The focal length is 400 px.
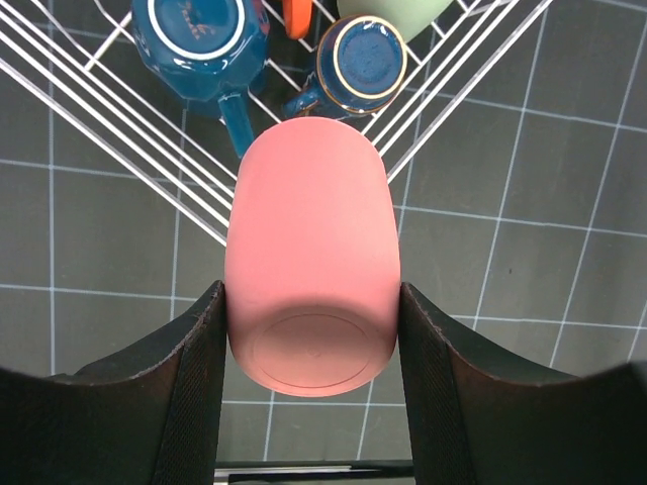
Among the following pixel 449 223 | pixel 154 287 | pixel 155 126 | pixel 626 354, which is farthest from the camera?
pixel 626 354

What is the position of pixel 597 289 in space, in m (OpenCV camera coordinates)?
(0.308, 0.050, 0.443)

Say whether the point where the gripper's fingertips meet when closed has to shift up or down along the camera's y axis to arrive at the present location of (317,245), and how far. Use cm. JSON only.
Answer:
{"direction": "up", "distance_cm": 1.8}

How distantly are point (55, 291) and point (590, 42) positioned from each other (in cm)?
55.2

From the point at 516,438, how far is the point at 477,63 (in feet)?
1.247

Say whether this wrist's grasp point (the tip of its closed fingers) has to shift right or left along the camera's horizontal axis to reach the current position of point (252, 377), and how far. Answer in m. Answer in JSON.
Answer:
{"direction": "left", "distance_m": 0.021}

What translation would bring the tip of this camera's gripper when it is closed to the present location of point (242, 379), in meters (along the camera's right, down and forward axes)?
(-0.080, 0.118, 0.250)

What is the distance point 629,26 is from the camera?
0.380 m

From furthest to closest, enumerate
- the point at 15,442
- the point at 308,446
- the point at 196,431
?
1. the point at 308,446
2. the point at 196,431
3. the point at 15,442

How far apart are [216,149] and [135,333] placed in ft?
0.621

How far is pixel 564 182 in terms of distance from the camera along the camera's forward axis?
0.406 m

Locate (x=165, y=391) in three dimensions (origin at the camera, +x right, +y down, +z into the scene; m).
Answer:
(-0.032, 0.030, 0.080)

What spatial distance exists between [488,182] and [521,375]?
36.0 centimetres

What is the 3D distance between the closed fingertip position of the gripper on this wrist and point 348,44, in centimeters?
17.5

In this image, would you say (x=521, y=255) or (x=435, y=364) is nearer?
(x=435, y=364)

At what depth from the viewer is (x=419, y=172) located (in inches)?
14.94

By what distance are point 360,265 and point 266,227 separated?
1.31 inches

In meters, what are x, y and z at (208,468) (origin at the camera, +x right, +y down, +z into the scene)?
(-0.033, 0.064, 0.112)

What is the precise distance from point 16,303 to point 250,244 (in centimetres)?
33.7

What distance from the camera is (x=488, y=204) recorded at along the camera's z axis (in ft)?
1.307

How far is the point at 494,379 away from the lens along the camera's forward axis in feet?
0.217

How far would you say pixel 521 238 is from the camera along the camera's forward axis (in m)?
0.413

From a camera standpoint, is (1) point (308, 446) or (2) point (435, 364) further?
(1) point (308, 446)

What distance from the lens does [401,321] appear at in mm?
136

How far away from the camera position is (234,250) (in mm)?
134

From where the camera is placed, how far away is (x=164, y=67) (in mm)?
209
